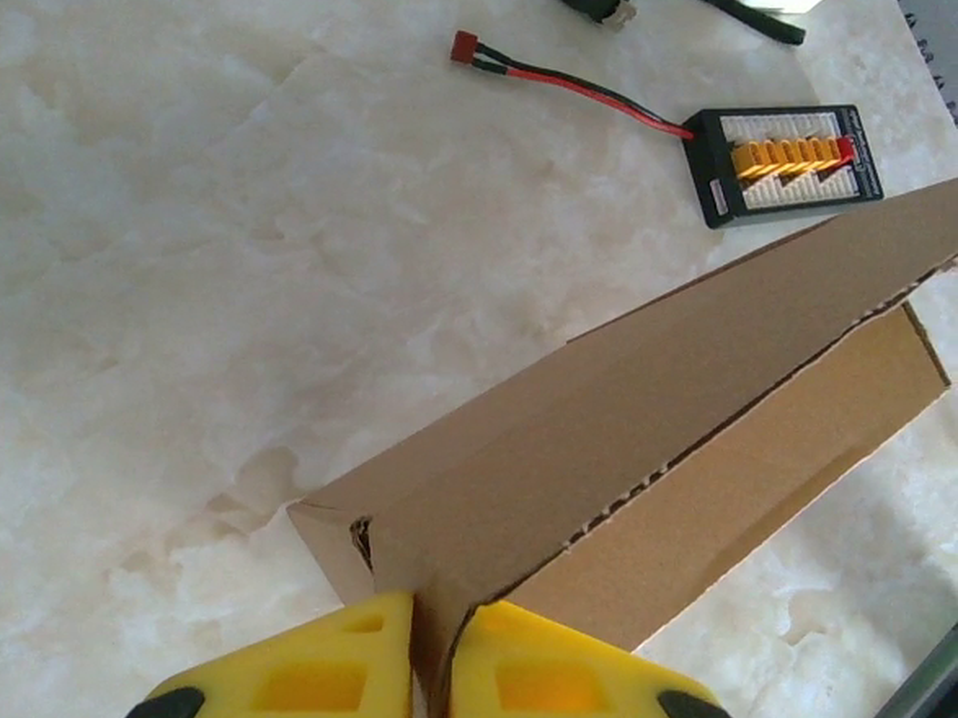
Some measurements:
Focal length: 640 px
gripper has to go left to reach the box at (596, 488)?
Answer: nope
